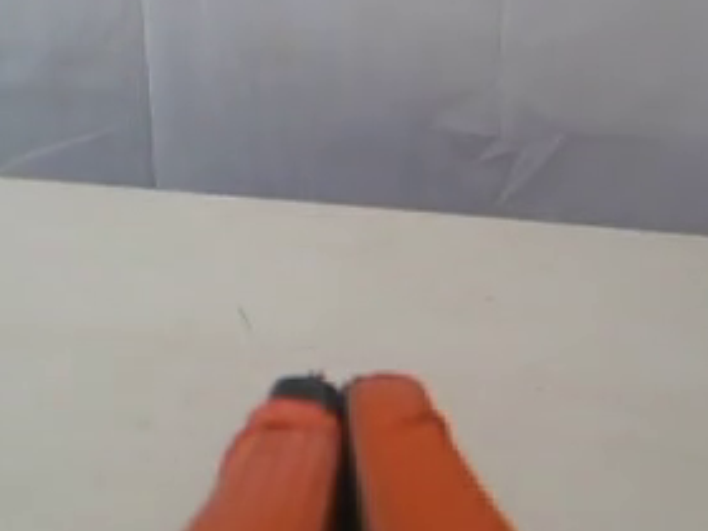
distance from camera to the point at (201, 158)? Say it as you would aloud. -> eight hundred seventy-three millimetres
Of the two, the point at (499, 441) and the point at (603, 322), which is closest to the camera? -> the point at (499, 441)
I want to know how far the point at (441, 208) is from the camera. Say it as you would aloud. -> eight hundred sixty-two millimetres
